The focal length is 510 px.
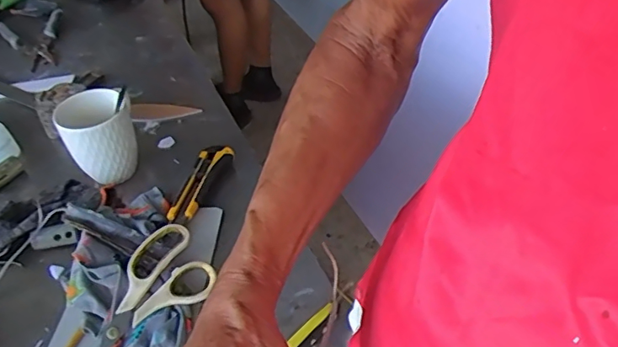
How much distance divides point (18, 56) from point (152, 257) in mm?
576

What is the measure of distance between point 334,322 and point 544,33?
1.203ft

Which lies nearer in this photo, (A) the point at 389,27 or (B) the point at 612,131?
(B) the point at 612,131

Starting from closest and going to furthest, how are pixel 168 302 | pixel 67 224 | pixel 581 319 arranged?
pixel 581 319
pixel 168 302
pixel 67 224

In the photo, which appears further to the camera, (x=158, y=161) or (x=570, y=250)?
(x=158, y=161)

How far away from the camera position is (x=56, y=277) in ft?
1.826

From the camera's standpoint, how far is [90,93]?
631 millimetres

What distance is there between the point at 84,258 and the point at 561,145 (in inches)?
18.09

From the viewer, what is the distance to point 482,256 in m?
0.246

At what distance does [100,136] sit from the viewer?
589 mm

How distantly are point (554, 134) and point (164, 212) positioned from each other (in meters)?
0.475

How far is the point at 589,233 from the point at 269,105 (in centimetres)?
188.5

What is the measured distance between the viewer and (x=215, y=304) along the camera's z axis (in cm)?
30.1

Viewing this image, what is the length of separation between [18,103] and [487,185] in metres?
0.792

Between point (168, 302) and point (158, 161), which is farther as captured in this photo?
point (158, 161)

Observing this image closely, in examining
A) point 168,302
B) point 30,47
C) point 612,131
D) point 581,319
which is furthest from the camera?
point 30,47

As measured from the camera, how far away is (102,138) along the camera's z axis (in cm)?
59.0

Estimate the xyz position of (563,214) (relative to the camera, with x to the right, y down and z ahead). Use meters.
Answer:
(0.104, 0.017, 0.210)

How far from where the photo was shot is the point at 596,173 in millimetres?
191

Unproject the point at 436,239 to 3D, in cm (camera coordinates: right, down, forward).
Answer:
(6.5, 3.3, 26.0)

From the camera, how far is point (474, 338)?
0.238m

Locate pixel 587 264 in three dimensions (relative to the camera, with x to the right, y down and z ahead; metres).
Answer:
(0.111, 0.036, 0.206)

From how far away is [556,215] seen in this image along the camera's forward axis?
213 mm
